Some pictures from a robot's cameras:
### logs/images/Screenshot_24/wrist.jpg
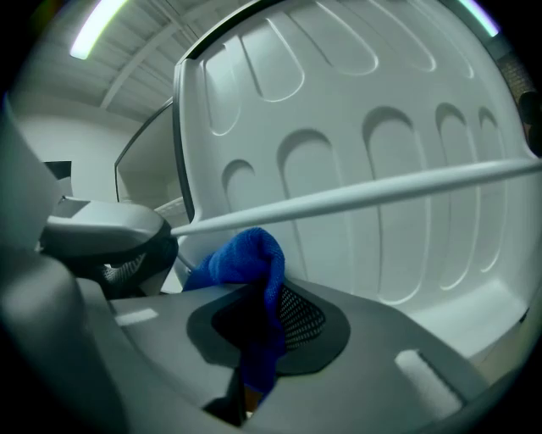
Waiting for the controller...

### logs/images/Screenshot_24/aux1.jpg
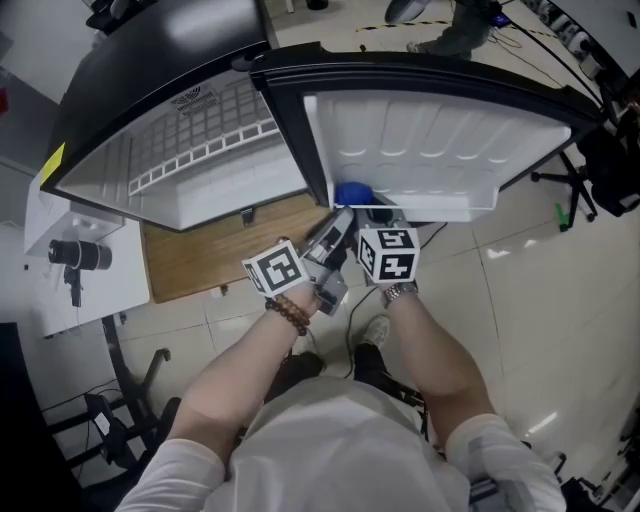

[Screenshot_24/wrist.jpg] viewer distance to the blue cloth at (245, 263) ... 9.0 cm
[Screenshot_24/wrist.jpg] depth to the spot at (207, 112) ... 10.9 cm
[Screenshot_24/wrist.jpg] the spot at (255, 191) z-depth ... 10.4 cm
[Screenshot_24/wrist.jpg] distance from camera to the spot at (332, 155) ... 7.4 cm
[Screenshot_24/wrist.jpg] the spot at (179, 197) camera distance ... 44.3 cm
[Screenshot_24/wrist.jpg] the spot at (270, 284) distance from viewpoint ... 9.2 cm
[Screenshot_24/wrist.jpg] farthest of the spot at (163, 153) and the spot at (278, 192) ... The spot at (163, 153)
